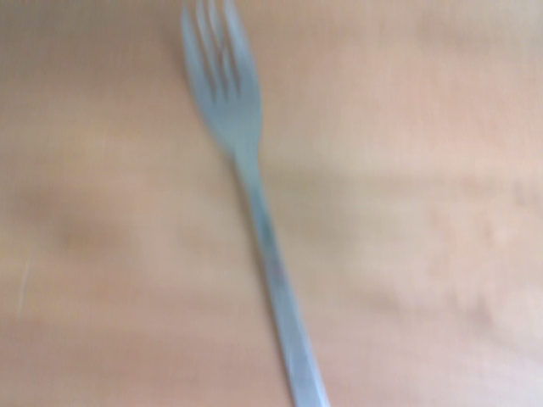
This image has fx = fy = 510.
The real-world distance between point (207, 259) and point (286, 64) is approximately 108 mm.
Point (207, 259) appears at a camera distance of 251 mm.
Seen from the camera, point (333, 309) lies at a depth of 251 mm.
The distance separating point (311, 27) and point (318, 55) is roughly 16 mm.
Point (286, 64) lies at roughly 268 mm from the camera.
